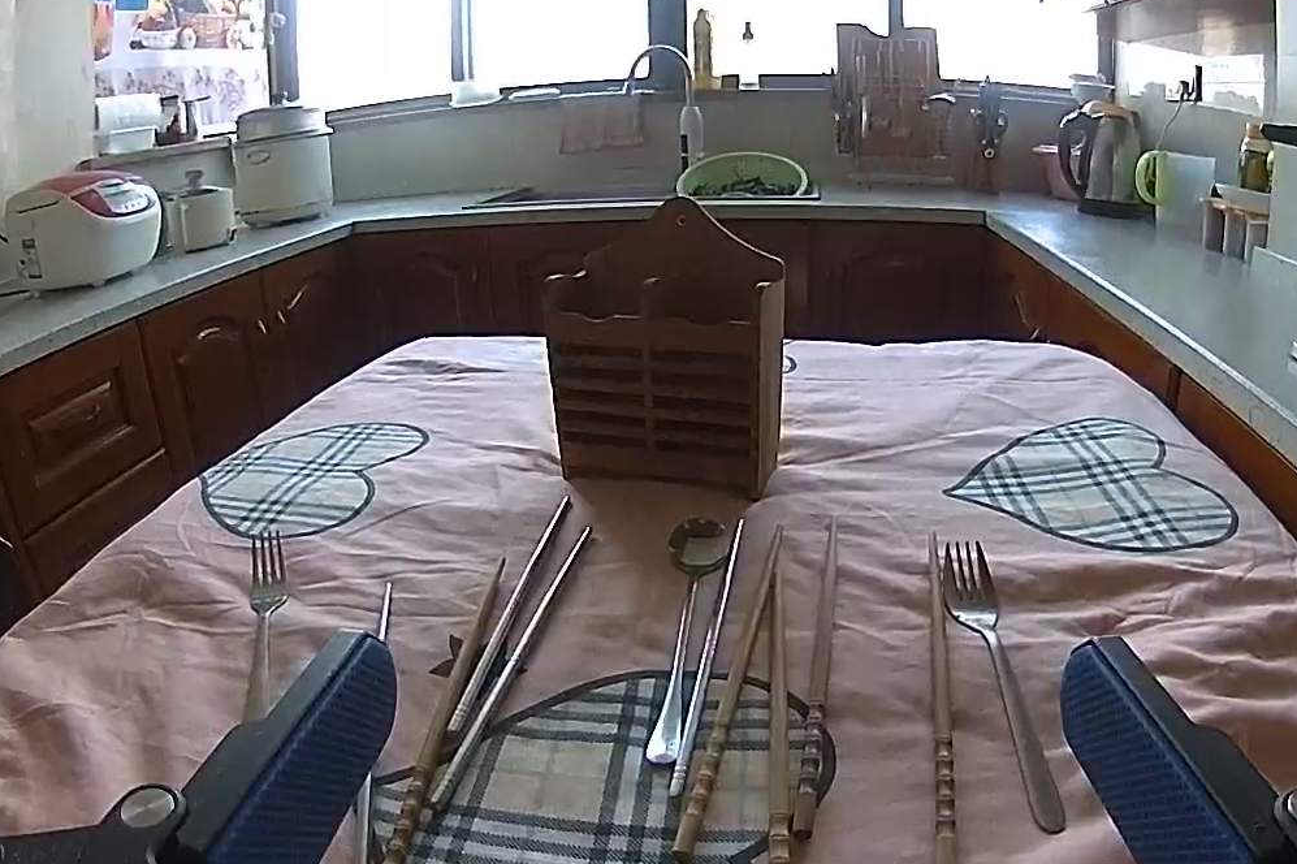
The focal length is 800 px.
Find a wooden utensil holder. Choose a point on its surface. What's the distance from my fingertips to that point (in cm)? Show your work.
Where the fingertips would meet: at (729, 624), depth ≈ 12.9 cm
Wooden utensil holder: at (666, 337), depth ≈ 47.0 cm
Forward = object depth - fingertip depth = 47.0 - 12.9 = 34.1 cm
Right of the fingertips ≈ -3.4 cm
Down from the fingertips ≈ -7.5 cm
Straight-line distance = √(forward² + right² + down²) = √(34.1² + (-3.4)² + (-7.5)²) = 35.1 cm
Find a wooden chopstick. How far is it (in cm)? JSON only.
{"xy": [471, 642], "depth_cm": 35.0}
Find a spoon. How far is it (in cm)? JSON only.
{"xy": [695, 543], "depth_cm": 43.2}
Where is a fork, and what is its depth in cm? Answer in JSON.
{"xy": [969, 590], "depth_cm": 38.9}
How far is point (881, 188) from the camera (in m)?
1.831
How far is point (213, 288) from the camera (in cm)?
121.4
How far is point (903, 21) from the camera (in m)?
2.047
